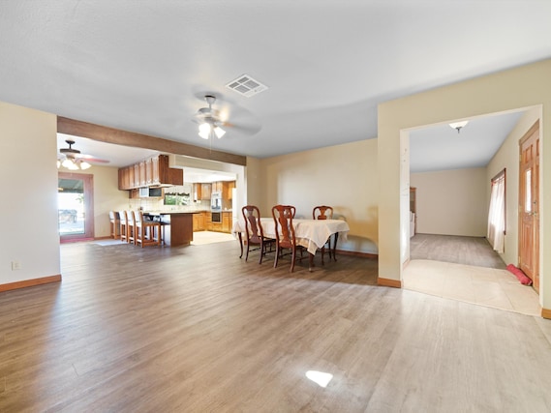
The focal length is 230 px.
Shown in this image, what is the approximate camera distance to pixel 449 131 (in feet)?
12.9

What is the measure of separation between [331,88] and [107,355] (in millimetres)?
3171

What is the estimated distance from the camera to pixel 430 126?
8.64 feet

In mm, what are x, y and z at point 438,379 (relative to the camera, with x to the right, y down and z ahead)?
(982, 1041, 1347)

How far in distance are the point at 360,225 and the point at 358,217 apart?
7.5 inches

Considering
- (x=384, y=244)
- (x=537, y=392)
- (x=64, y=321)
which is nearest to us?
(x=537, y=392)

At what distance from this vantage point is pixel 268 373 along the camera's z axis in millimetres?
1467

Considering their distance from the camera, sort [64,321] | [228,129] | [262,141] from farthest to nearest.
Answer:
[262,141]
[228,129]
[64,321]

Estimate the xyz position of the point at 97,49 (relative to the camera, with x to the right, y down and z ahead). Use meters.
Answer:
(-1.46, -1.30, 2.02)

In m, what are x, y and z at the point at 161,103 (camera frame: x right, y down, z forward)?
(-1.45, -1.33, 3.08)

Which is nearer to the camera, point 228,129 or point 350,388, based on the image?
point 350,388

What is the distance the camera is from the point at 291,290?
9.47ft

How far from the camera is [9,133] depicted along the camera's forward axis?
3.20 metres

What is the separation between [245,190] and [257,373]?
5.27m

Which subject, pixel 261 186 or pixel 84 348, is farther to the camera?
pixel 261 186

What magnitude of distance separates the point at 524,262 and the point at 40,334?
563cm

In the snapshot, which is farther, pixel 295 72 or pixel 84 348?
pixel 295 72

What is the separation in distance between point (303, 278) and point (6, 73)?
3.96 metres

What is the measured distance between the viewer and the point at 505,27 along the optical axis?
164 centimetres

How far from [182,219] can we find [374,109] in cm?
548

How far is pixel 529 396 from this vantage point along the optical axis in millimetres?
1194

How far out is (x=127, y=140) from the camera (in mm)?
4287

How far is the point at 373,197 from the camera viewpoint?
15.5ft
